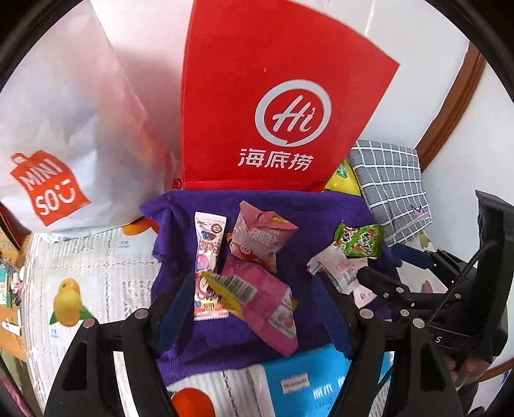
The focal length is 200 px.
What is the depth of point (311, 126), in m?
0.19
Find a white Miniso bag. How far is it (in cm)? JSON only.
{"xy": [88, 171], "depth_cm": 12.4}
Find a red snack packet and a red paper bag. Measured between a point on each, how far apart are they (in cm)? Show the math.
Red snack packet: pixel (259, 233), depth ≈ 18.3 cm
Red paper bag: pixel (282, 87), depth ≈ 14.9 cm
Offset across the image ≈ 13.6 cm
Depth offset = 18.3 - 14.9 = 3.4 cm
Total distance = √(offset across the image² + depth offset²) = √(13.6² + 3.4²) = 14.0 cm
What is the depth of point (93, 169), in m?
0.13
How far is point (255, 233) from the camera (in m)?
0.18
